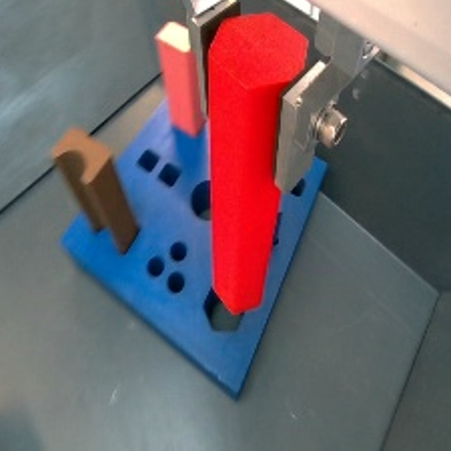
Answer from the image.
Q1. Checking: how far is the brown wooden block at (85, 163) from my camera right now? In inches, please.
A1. 10.8 inches

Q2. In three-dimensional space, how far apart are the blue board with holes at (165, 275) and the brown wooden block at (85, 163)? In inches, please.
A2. 4.6 inches

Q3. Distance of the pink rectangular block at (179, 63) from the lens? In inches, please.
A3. 13.4 inches

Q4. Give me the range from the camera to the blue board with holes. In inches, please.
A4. 13.0 inches

